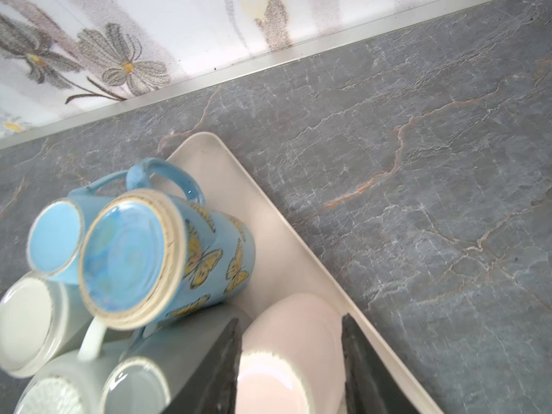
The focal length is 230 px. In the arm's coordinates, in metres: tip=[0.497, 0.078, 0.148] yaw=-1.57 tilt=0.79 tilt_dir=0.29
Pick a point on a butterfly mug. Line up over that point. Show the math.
Butterfly mug: pixel (169, 253)
Where the gripper would land: (327, 301)
Gap right in the image: about -0.080 m
Gap up in the image: about 0.032 m
Image right, in the arm's axes = (cos(yaw), sin(yaw)) = (cos(-1.57), sin(-1.57)) = (0.001, -1.000)
Image up, in the arm's axes = (-sin(yaw), cos(yaw)) = (1.000, 0.001)
Move = gap right * image right + gap up * image up = -0.080 * (0.001, -1.000) + 0.032 * (1.000, 0.001) = (0.032, 0.080) m
New position = tip + move = (0.497, 0.078) + (0.032, 0.080) = (0.529, 0.158) m
Distance to move = sqrt(0.032^2 + 0.080^2) = 0.086 m
Lined up to begin with (within 0.02 m)? 0.086 >= 0.02, so no
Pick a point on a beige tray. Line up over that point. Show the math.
Beige tray: pixel (288, 270)
Where the gripper would land: (327, 301)
Gap right in the image: about -0.038 m
Gap up in the image: about 0.024 m
Image right, in the arm's axes = (cos(yaw), sin(yaw)) = (cos(-1.57), sin(-1.57)) = (0.001, -1.000)
Image up, in the arm's axes = (-sin(yaw), cos(yaw)) = (1.000, 0.001)
Move = gap right * image right + gap up * image up = -0.038 * (0.001, -1.000) + 0.024 * (1.000, 0.001) = (0.024, 0.038) m
New position = tip + move = (0.497, 0.078) + (0.024, 0.038) = (0.521, 0.116) m
Distance to move = sqrt(0.024^2 + 0.038^2) = 0.045 m
Lined up to begin with (within 0.02 m)? 0.045 >= 0.02, so no
